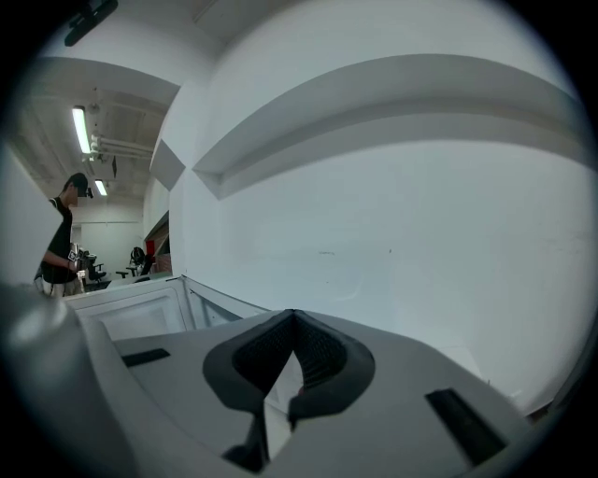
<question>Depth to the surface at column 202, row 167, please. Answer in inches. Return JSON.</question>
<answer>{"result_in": 22.6}</answer>
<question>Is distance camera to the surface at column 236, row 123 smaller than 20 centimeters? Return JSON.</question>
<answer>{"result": false}</answer>
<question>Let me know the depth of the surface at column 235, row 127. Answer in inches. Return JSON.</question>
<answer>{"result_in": 14.8}</answer>
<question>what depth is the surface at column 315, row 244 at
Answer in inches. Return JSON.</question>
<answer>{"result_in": 16.5}</answer>
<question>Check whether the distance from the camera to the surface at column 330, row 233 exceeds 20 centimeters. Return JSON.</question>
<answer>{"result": true}</answer>
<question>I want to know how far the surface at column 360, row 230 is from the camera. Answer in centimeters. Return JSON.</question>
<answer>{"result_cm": 35.4}</answer>
